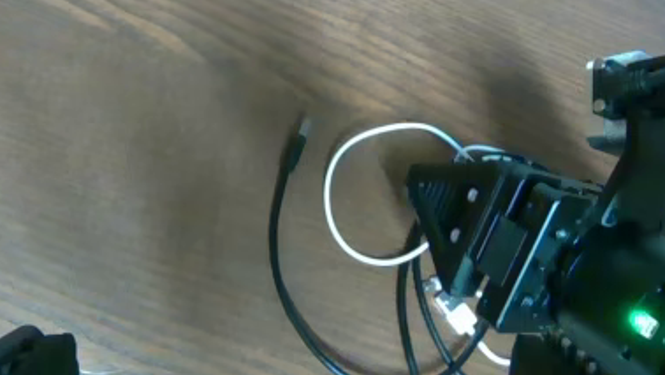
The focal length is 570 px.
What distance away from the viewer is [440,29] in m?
0.420

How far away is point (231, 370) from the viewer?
312 mm

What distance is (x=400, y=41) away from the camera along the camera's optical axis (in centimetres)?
40.6

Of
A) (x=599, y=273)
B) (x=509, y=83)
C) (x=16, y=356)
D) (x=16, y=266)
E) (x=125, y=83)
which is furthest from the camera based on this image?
(x=509, y=83)

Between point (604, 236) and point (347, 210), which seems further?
point (347, 210)

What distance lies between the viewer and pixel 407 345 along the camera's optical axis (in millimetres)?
344

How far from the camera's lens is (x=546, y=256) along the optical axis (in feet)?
0.789

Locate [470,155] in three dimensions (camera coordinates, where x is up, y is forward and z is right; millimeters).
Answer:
(22, 395, 93)

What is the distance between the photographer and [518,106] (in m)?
0.421

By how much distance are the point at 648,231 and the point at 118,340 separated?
25.8 centimetres

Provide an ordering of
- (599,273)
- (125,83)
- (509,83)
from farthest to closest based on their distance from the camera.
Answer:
(509,83)
(125,83)
(599,273)

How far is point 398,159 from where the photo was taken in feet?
1.243

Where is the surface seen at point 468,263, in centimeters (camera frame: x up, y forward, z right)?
(-3.3, 25.7, 5.9)

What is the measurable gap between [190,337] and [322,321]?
0.247ft

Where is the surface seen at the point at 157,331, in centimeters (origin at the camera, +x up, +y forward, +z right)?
(-7.7, 30.6, -9.4)

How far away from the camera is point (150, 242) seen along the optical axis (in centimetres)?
31.7

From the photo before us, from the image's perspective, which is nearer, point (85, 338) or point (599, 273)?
point (599, 273)

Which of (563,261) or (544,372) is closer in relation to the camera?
(544,372)

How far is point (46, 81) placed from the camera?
0.323 meters

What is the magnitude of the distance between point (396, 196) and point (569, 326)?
148mm

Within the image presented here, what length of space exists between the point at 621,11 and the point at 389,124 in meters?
0.249

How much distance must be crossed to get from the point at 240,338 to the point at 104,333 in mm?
72
